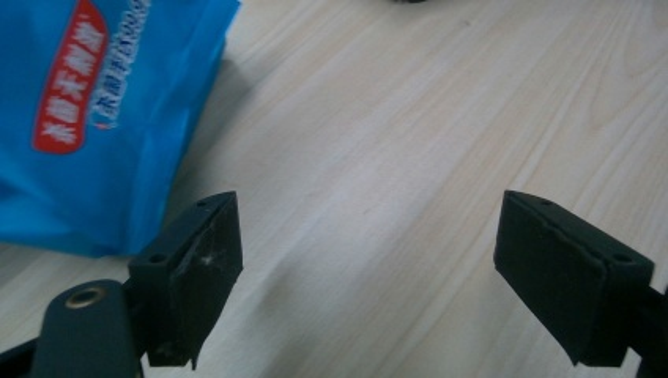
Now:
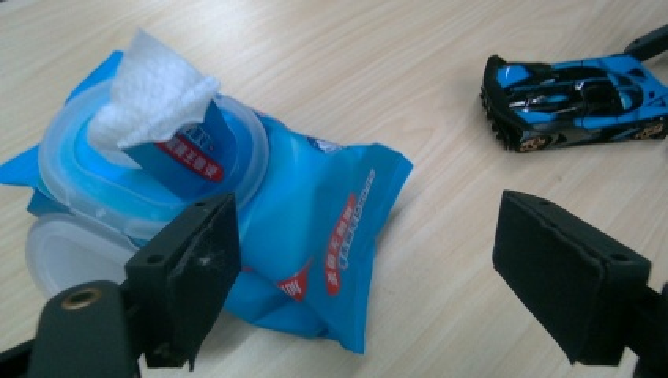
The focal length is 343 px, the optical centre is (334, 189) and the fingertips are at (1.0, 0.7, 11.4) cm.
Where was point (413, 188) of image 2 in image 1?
[274, 57]
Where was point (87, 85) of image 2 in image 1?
out of view
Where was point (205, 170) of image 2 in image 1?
out of view
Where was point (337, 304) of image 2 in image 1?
[81, 176]
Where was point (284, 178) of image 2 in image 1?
out of view
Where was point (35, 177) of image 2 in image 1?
out of view
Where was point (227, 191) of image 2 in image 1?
out of view
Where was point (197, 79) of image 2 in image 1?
out of view
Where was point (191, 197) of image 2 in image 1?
out of view
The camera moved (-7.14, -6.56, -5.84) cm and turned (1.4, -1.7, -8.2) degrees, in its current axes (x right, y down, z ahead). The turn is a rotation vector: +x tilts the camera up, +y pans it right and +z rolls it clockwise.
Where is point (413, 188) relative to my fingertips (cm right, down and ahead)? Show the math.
Same point in image 1: (274, 57)
Lens distortion: small
With the camera's turn undone = (274, 57) rotated by (-1.4, 1.7, 8.2) degrees = (303, 61)
Shift in y = 61 - 188 = -127 px
Pixels from centre = 61 - 189 = -128 px
Depth = (focal length · move down - pixels from centre · move ahead) / shift = (343 · (-6.56) - (-128) · (-5.84)) / (-127) = (-2250.08 - 747.52) / (-127) = -2997.6 / (-127) = 23.6 cm
Right of the camera = (x - centre x) · depth / focal length = (413 - 334) · 23.6 / 343 = 5.4 cm
Down from the camera = (y - centre y) · depth / focal length = (188 - 189) · 23.6 / 343 = -0.1 cm
Offset = (right, down, depth) - fingertips = (5.4, -0.1, 23.6) - (1.0, 0.7, 11.4) = (4.4, -0.8, 12.2) cm
Between the fingers? no
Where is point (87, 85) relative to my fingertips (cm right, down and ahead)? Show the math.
Same point in image 1: out of view, so can't triangulate
Depth by eye ≈ 21.6 cm
Right of the camera ≈ -15.7 cm
Down from the camera ≈ -6.6 cm
Offset = (right, down, depth) - fingertips = (-15.7, -6.6, 21.6) - (1.0, 0.7, 11.4) = (-16.7, -7.3, 10.2) cm
Between the fingers? no
